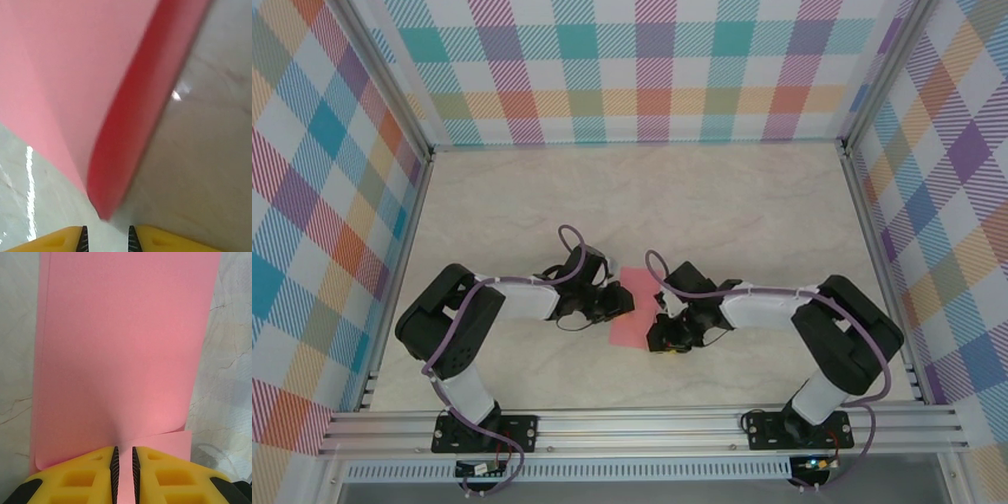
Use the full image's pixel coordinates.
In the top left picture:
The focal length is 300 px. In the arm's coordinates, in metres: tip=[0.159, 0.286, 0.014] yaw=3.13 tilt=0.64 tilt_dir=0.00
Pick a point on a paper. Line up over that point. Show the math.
Paper: at (61, 57)
Where the gripper would land: (120, 227)
Gap right in the image ≈ -0.019 m
Gap up in the image ≈ 0.053 m
Image right, in the arm's axes = (cos(yaw), sin(yaw)) = (cos(3.13), sin(3.13)) = (-1.000, 0.012)
Image up, in the arm's axes = (-sin(yaw), cos(yaw)) = (-0.012, -1.000)
Move = gap right × image right + gap up × image up = -0.019 × (-1.000, 0.012) + 0.053 × (-0.012, -1.000) = (0.018, -0.053) m
Goal = tip + move = (0.159, 0.286) + (0.018, -0.053) = (0.177, 0.233) m
Distance to move = √(0.018² + (-0.053)²) = 0.056 m
Lined up before the move (within 0.02 m)? 0.056 ≥ 0.02, so no
